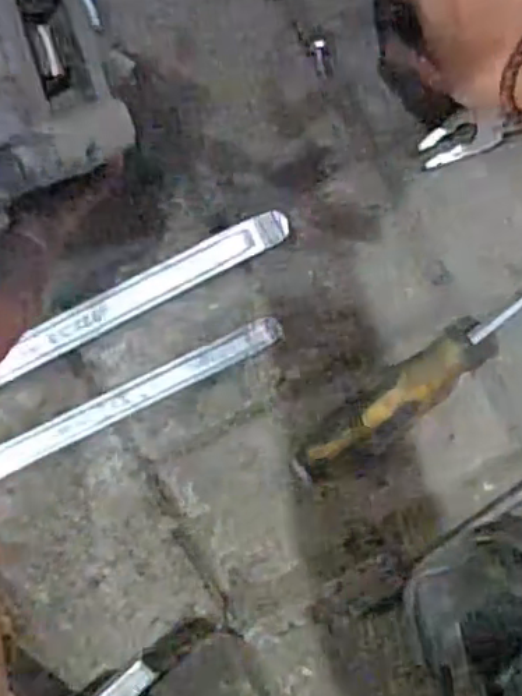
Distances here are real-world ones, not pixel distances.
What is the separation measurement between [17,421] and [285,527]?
172 mm

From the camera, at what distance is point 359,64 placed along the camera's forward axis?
47.9 cm

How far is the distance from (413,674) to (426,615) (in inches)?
2.27

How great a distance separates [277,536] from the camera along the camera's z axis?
0.512 metres

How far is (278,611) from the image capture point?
20.18 inches

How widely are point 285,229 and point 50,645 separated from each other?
0.931ft

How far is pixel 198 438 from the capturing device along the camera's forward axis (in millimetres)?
508

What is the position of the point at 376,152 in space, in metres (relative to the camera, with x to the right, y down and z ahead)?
(0.069, -0.117, 0.482)

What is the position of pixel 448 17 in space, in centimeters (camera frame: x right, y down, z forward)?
(9.1, -16.1, 38.6)

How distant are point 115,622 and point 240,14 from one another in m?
0.372

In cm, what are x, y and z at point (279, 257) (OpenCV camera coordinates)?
(1.1, -5.5, 48.8)

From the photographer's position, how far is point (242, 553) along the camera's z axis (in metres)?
0.512

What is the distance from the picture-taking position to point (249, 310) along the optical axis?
494 millimetres

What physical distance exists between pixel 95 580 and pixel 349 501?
16.1 cm

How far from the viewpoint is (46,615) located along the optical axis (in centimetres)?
50.4

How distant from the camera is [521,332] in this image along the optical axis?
49.7cm

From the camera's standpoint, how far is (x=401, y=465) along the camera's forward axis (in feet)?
1.670

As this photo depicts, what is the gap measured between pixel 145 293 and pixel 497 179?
221mm
